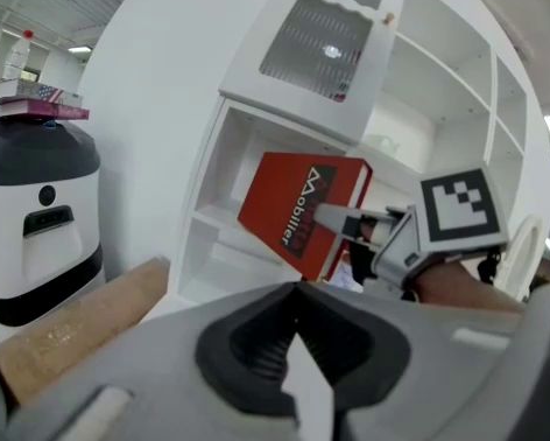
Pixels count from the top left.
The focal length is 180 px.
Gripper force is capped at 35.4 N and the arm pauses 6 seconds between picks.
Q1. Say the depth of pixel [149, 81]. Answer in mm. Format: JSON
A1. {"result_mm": 484}

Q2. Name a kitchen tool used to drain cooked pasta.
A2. a colander

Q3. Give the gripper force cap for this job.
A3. 35.4 N

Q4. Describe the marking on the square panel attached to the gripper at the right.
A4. a black-and-white fiducial marker pattern

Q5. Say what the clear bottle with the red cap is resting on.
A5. a stack of books or boxes

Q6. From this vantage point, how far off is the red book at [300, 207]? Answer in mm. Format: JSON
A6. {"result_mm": 258}

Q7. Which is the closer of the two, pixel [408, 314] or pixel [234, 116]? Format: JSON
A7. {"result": "pixel [408, 314]"}

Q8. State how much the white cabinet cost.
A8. The photo can't show what the cabinet cost, so I can't tell.

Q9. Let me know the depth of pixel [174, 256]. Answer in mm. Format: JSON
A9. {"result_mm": 392}

